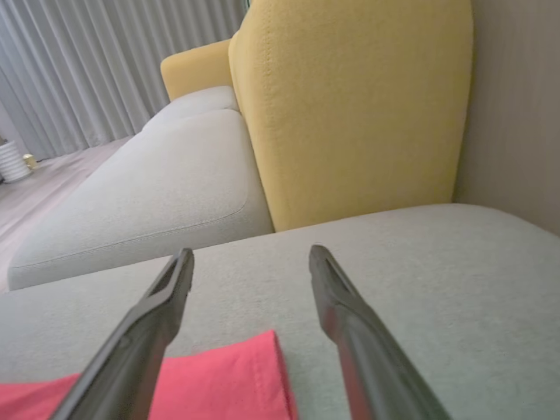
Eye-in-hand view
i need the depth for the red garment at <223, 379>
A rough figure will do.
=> 185 mm
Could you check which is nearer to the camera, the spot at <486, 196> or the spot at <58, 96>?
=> the spot at <486, 196>
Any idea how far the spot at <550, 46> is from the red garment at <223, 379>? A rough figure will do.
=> 468 mm
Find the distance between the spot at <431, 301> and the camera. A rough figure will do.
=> 243 mm
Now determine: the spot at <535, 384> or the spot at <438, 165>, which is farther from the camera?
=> the spot at <438, 165>
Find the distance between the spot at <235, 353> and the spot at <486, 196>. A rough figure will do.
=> 453 mm
